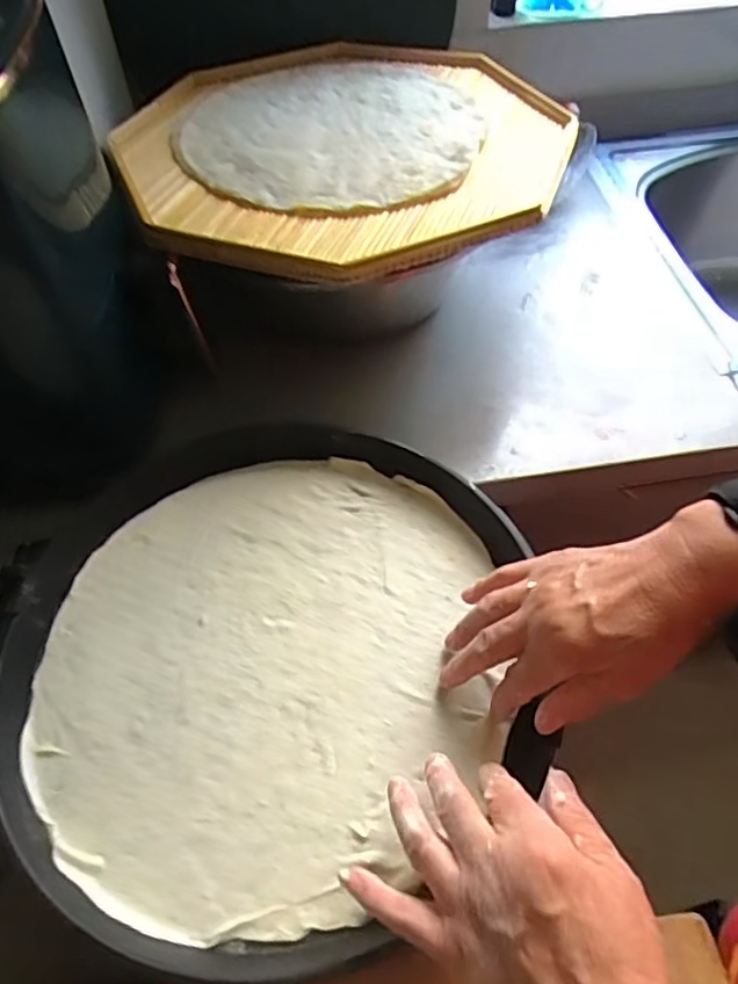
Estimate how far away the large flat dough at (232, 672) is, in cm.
42.3
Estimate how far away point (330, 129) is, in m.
0.589
